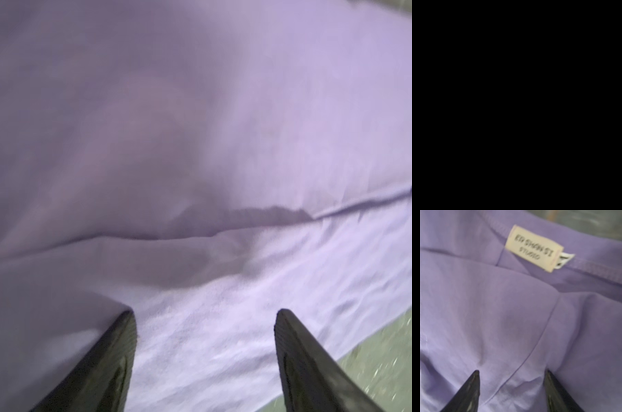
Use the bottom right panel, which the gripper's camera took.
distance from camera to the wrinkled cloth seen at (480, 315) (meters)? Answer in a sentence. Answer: The camera sees the wrinkled cloth seen at (480, 315) at a depth of 0.099 m.
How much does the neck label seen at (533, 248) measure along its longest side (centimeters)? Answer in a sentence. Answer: The maximum extent of the neck label seen at (533, 248) is roughly 4.2 cm.
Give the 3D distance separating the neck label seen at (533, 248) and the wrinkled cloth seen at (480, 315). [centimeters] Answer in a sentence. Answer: The Euclidean distance from the neck label seen at (533, 248) to the wrinkled cloth seen at (480, 315) measures 6.4 cm.
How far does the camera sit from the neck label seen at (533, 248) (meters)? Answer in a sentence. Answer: The distance from the camera to the neck label seen at (533, 248) is 0.079 m.
